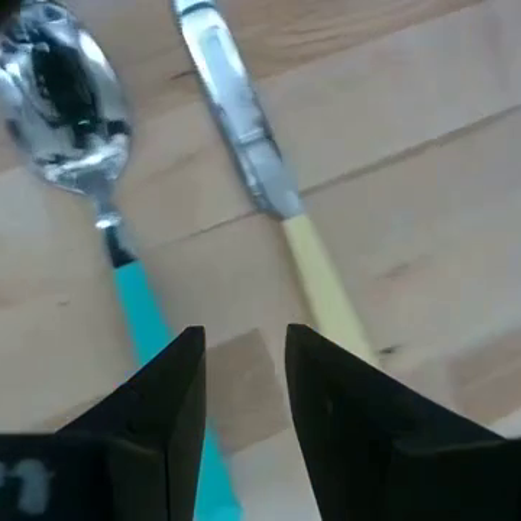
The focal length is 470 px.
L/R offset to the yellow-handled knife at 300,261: 2.4 centimeters right
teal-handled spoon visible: 1
